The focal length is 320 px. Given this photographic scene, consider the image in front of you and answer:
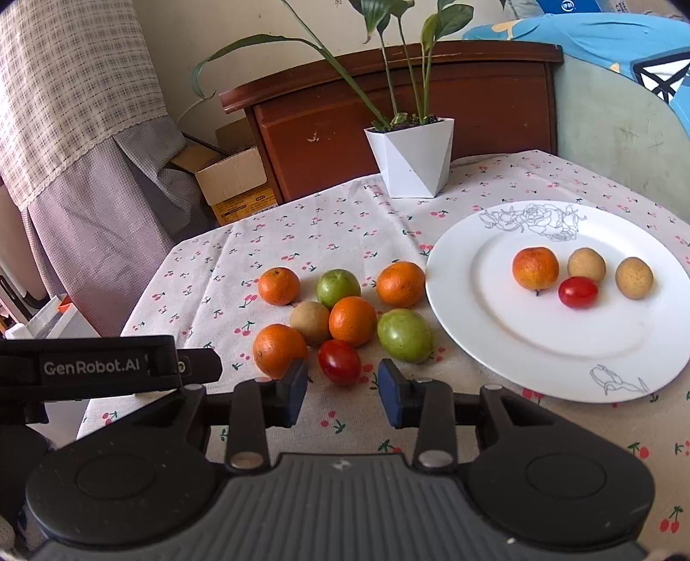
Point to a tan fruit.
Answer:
(311, 323)

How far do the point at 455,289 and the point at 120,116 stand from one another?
0.554 m

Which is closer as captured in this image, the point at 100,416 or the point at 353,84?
the point at 100,416

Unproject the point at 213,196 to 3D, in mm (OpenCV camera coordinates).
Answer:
(-222, -165, 516)

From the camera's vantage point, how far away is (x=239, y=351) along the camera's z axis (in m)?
0.211

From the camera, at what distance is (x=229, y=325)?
23.5 cm

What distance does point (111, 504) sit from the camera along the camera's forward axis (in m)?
0.035

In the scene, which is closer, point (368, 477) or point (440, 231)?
point (368, 477)

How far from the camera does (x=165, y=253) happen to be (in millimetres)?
476

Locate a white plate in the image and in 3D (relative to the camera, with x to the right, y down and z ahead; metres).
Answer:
(539, 345), at (0.106, 0.030, 0.146)

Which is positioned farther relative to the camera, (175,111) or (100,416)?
(175,111)

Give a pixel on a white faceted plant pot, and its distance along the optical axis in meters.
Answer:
[412, 162], 0.313 meters

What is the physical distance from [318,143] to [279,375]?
0.312 meters

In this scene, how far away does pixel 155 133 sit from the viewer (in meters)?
0.460

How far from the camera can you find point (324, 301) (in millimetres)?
201

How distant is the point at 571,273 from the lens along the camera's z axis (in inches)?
6.40

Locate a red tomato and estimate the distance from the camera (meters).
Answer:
[340, 361], 0.164 meters

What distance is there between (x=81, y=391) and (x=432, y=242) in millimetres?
255

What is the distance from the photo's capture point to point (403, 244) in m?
0.267

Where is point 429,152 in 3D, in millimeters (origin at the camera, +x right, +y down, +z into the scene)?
(94, -146, 309)

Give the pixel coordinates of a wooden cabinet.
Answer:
(436, 108)

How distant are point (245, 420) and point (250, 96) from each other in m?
0.372
